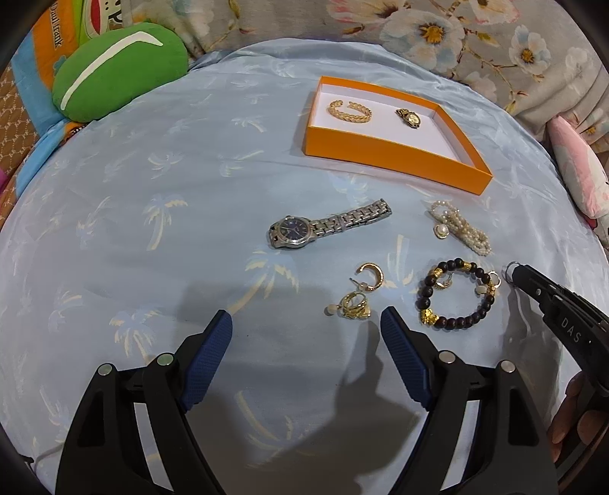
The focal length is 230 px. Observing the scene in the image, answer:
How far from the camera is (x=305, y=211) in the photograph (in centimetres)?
16.7

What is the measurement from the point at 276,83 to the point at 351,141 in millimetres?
270

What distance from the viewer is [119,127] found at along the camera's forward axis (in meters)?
0.254

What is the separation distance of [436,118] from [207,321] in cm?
42.5

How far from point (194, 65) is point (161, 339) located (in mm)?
657

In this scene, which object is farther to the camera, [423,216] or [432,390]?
[423,216]

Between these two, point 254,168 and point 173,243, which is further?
point 254,168

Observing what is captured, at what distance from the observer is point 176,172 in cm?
18.7

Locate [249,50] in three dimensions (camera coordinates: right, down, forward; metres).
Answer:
(-0.130, -0.461, 0.396)

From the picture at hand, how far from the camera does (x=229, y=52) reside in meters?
0.421

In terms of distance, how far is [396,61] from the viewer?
360 millimetres

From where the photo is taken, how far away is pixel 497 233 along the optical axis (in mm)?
176

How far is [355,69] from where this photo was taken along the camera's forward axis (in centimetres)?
37.9

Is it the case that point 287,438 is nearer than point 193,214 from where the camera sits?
Yes

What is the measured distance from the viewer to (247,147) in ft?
0.703

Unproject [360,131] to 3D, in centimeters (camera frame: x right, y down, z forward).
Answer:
(6.7, -14.0, 25.3)

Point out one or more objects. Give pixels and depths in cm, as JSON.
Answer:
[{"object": "small gold earring", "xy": [354, 305], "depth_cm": 13.0}]

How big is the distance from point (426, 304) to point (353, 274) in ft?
0.168
